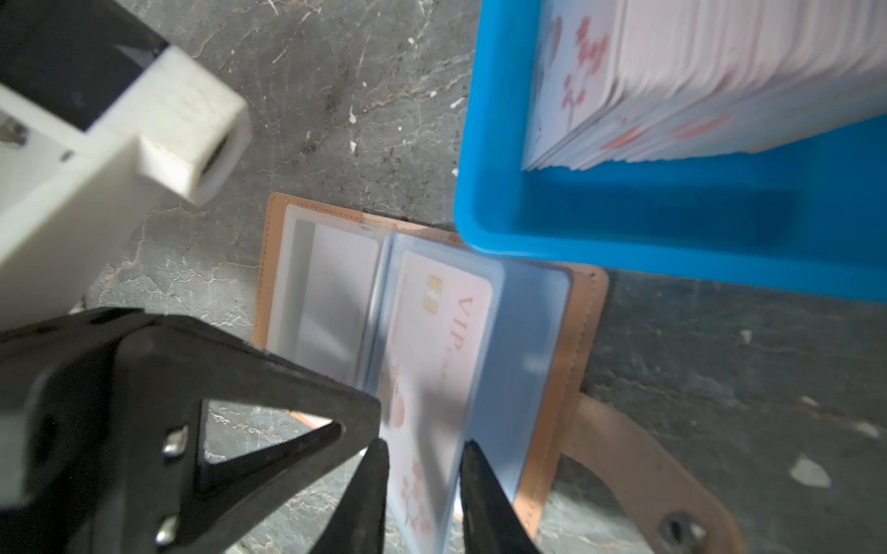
- gripper-frame offset to the blue tray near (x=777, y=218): 97 millimeters right, then 63 millimeters up, then 23 millimeters forward.
